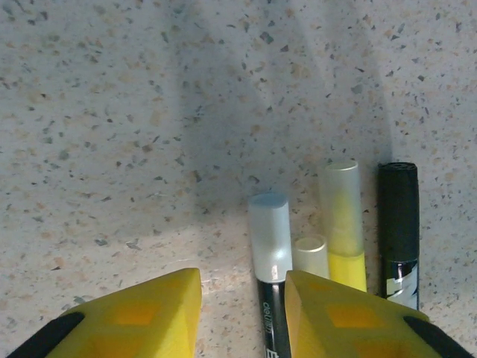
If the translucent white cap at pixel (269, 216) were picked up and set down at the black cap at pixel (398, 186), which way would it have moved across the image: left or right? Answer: right
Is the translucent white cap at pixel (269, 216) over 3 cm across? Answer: no
